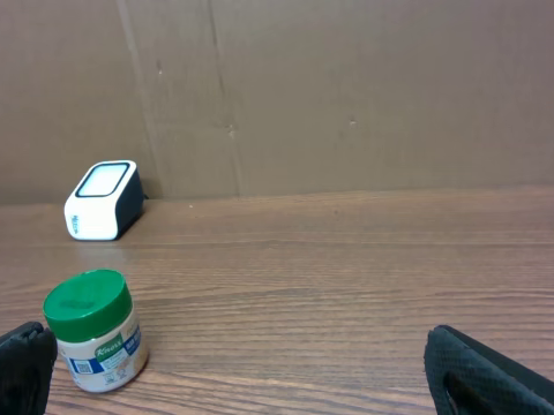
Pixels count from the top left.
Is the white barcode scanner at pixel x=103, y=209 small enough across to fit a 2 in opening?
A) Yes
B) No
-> B)
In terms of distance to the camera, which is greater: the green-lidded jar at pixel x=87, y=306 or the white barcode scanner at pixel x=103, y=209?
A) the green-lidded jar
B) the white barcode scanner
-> B)
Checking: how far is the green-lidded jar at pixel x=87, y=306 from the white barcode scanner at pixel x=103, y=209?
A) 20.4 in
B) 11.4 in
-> B)
